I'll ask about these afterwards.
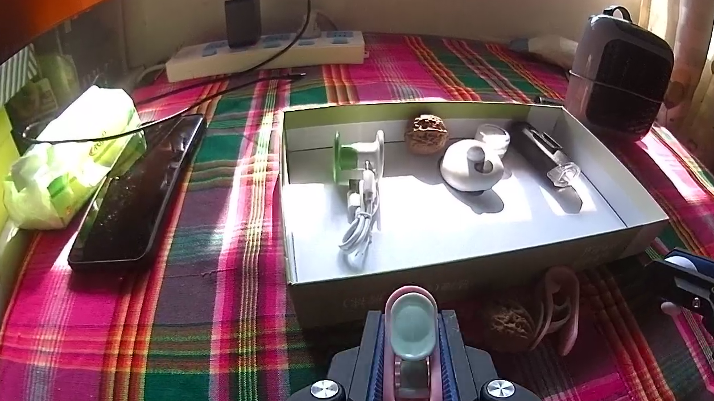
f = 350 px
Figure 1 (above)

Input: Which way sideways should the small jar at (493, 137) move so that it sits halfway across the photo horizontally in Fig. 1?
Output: left
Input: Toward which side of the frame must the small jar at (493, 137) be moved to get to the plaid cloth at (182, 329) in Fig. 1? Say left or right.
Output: left
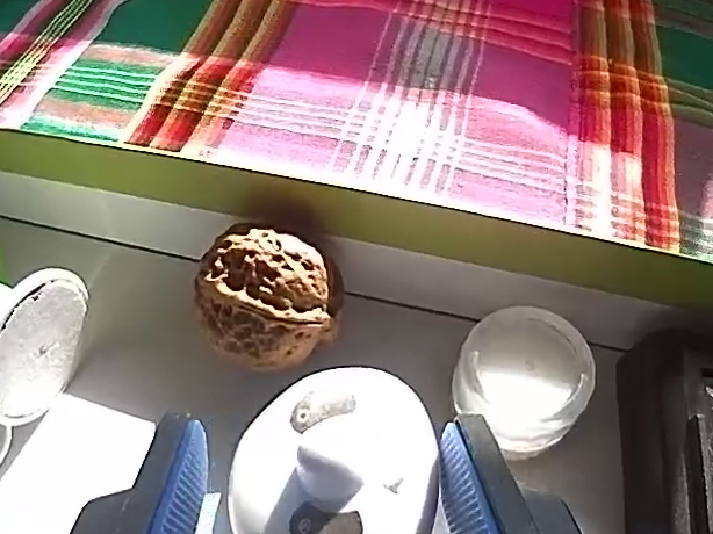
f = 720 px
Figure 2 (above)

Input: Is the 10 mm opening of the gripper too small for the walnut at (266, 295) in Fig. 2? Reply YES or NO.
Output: YES
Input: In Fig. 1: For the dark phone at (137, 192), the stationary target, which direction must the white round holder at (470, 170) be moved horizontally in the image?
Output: left
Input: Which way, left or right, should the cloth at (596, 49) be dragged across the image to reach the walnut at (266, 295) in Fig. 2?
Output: left
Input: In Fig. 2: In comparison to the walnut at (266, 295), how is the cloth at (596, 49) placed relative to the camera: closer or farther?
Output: farther
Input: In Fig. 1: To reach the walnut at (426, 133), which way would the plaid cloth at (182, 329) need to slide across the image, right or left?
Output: right
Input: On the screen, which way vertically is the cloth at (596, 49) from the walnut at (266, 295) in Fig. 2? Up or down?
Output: up
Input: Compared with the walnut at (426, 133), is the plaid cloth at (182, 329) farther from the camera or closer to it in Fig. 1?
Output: closer
